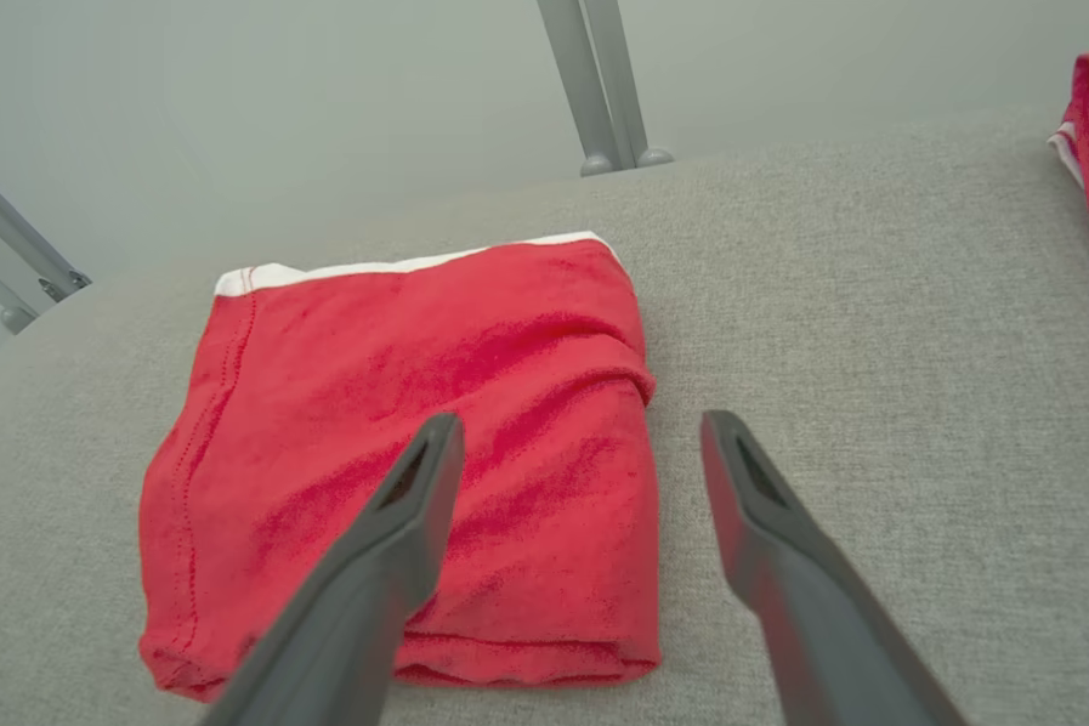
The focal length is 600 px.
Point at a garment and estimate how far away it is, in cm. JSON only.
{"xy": [492, 336], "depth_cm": 20.5}
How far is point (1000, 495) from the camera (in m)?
0.166
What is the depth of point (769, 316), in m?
0.238
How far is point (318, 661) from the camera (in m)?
0.064
